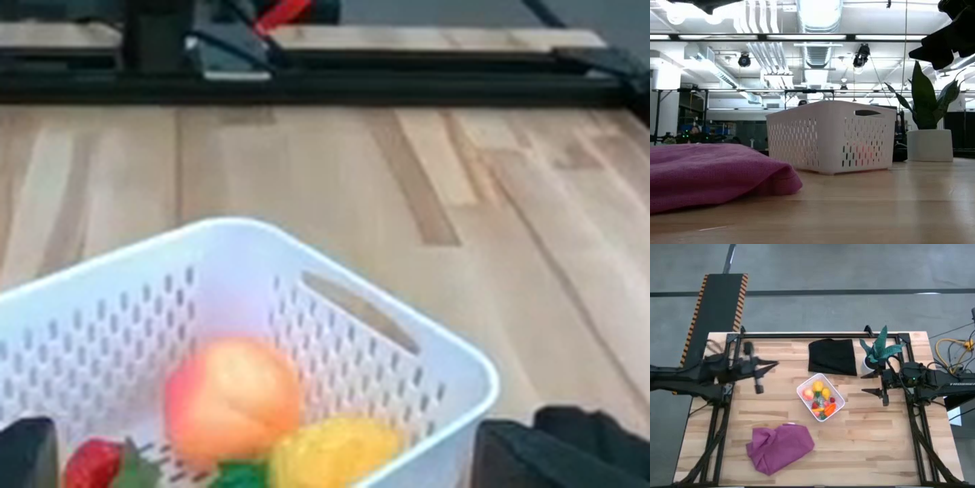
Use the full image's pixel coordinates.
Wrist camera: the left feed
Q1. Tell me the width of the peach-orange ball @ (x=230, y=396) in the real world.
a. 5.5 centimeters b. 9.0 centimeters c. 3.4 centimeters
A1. a

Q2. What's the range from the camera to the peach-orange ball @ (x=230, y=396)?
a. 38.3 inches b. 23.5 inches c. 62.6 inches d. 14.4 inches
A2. d

